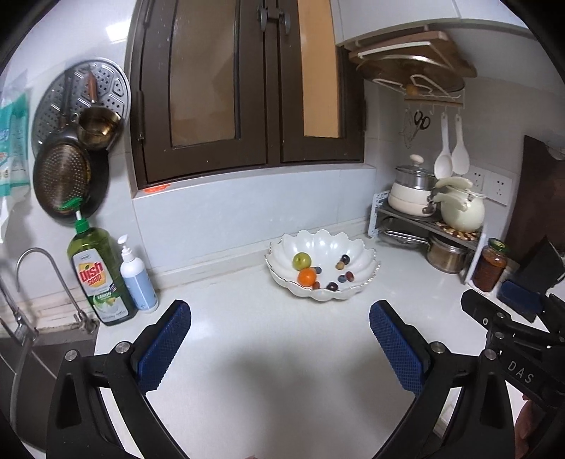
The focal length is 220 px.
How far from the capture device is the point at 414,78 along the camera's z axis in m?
0.339

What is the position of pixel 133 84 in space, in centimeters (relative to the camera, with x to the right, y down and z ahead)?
(-36.0, -38.1, 33.6)

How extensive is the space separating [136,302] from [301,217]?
50.4cm

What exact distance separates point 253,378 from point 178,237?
367mm

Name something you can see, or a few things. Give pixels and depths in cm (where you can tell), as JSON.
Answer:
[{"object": "white scalloped bowl", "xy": [360, 260], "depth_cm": 55.7}, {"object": "white pump bottle", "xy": [137, 279], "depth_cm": 38.4}, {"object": "green dish soap bottle", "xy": [97, 275], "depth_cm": 32.2}, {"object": "sink tap", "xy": [56, 272]}, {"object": "green apple", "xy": [301, 260], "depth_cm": 54.7}]

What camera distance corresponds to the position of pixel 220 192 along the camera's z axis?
1.648ft

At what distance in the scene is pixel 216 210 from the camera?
51.7cm

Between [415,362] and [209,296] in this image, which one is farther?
[209,296]

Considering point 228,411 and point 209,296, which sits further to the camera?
point 209,296

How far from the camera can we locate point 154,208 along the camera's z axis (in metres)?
0.441

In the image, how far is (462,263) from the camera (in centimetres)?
49.4

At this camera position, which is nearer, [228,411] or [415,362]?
[415,362]

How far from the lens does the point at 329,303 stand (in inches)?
18.42

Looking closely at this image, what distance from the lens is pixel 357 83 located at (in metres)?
0.601

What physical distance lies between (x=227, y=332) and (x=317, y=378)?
196mm

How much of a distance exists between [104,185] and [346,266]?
636mm

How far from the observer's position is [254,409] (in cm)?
25.1

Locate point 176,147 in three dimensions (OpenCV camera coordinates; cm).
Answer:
(-26.3, -23.6, 47.0)
